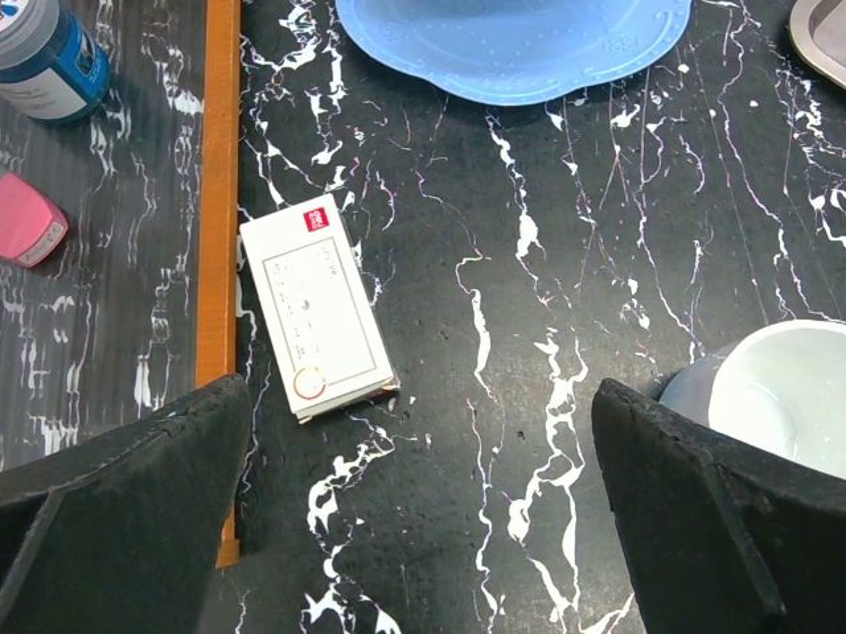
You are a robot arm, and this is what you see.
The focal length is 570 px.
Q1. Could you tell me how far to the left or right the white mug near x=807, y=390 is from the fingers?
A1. Right by 17.5 cm.

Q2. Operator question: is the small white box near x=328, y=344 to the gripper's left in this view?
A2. Yes.

